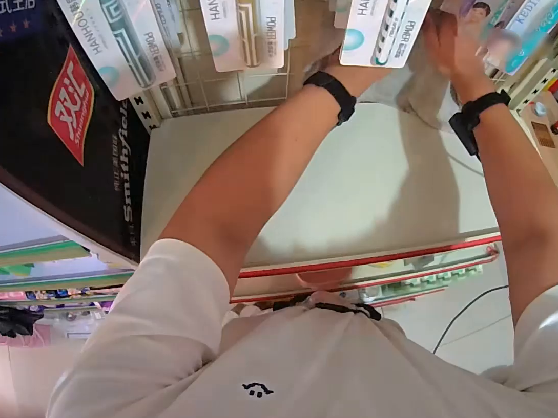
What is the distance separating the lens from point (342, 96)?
1.138ft

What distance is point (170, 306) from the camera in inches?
8.78

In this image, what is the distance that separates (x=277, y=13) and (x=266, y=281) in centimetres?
53.9

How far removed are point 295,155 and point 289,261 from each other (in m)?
0.185

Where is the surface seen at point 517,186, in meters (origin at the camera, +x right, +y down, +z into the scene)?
(0.257, -0.025, 0.270)

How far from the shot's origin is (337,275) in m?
0.874

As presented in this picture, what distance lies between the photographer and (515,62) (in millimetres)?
239

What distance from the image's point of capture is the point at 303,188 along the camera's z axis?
48.8cm

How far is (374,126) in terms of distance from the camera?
1.714 feet

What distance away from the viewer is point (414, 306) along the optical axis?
1412mm

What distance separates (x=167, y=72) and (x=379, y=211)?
0.360m

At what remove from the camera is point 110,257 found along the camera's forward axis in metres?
0.517

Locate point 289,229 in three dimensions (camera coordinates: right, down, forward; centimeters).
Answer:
(1.6, 3.0, 47.2)

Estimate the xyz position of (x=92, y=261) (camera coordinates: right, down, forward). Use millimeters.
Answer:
(-339, 92, 487)

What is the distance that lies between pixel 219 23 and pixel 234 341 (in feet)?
0.954

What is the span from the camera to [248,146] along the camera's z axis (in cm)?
30.9

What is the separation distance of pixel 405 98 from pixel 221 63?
39.4cm
